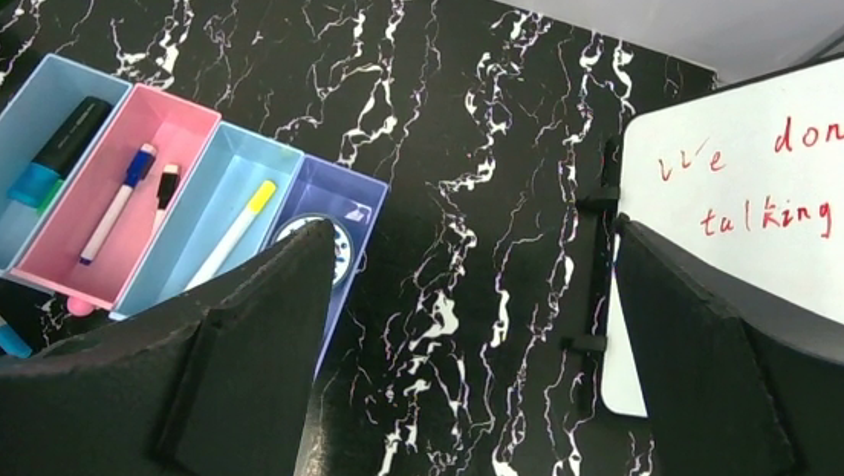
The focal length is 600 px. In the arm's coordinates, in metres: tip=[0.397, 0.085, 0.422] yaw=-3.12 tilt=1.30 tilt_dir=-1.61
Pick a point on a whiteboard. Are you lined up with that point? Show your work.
Whiteboard: at (809, 181)
Spot straight below the gripper: (376, 371)
Error right in the picture ≈ 0.314 m
Error up in the picture ≈ 0.125 m
Picture right, in the arm's axes = (cos(yaw), sin(yaw)) = (cos(-3.12), sin(-3.12)) = (-1.000, -0.022)
Picture up, in the arm's axes = (-sin(yaw), cos(yaw)) = (0.022, -1.000)
Move = error right * picture right + error up * picture up = 0.314 * (-1.000, -0.022) + 0.125 * (0.022, -1.000) = (-0.311, -0.132) m
Target = tip + move = (0.397, 0.085) + (-0.311, -0.132) = (0.086, -0.047) m
Distance to move = sqrt((-0.311)^2 + (-0.132)^2) = 0.338 m
Lined up (within 0.02 m)? 0.338 >= 0.02, so no
